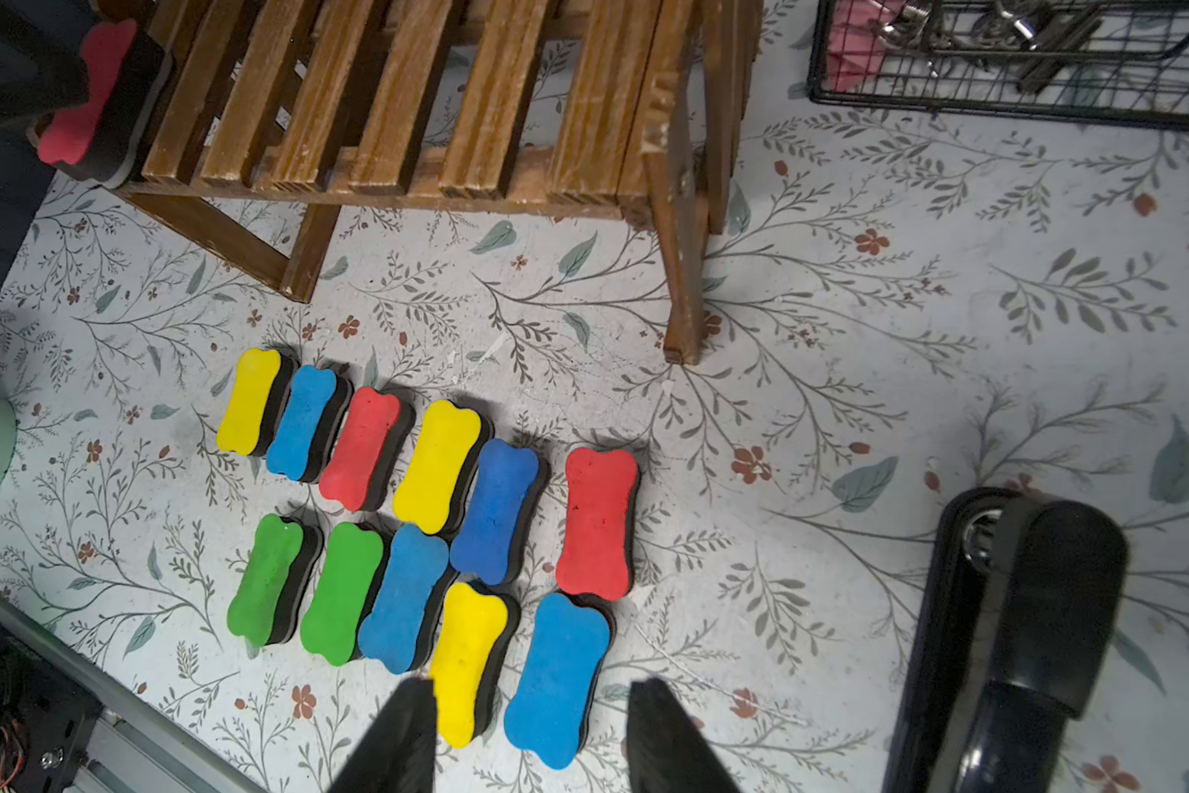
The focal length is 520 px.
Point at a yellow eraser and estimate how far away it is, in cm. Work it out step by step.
Position in the image: (479, 619)
Edge pixels: (433, 657), (496, 675)
Size in pixels = sqrt((496 - 433)^2 + (675 - 657)^2) = 66 px
True size ≈ 3.5 cm
Distance from the camera = focal length * true size / size in pixels = 520 * 3.5 / 66 = 27.6 cm
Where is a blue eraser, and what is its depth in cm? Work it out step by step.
Position in the image: (546, 718)
Edge pixels: (523, 670), (592, 691)
Size in pixels = sqrt((592 - 523)^2 + (691 - 670)^2) = 72 px
True size ≈ 3.6 cm
Distance from the camera = focal length * true size / size in pixels = 520 * 3.6 / 72 = 26.0 cm
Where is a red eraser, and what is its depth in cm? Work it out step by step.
Position in the image: (602, 474)
Edge pixels: (565, 522), (631, 526)
Size in pixels = sqrt((631 - 565)^2 + (526 - 522)^2) = 66 px
True size ≈ 3.4 cm
Distance from the camera = focal length * true size / size in pixels = 520 * 3.4 / 66 = 26.8 cm
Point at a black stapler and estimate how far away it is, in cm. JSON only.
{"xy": [1027, 574], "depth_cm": 17.5}
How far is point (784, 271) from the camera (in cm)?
28.8
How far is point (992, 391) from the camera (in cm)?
24.4
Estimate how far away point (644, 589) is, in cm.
27.3
